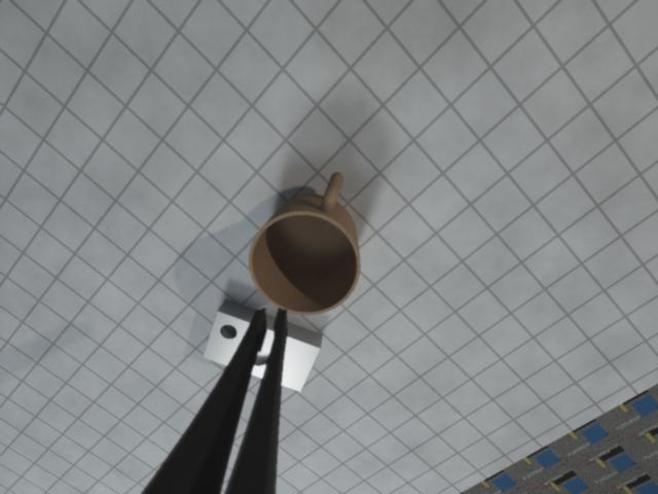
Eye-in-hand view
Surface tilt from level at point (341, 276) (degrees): 89
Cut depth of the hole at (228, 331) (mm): 14
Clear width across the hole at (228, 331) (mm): 17
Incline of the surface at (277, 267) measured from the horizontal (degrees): 89
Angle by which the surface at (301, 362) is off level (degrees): 0
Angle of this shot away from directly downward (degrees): 20
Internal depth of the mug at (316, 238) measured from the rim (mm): 65
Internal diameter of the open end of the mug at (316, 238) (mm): 79
